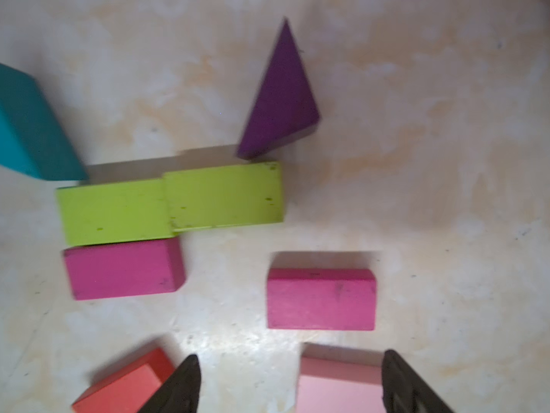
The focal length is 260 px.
(1) i need the depth for the magenta block at <314, 299>
Spell it out.
Solution: One hundred thirty-nine millimetres
(2) How much does the magenta block at <314, 299> measure along its longest side? Spell it out.
Solution: Fifty-nine millimetres
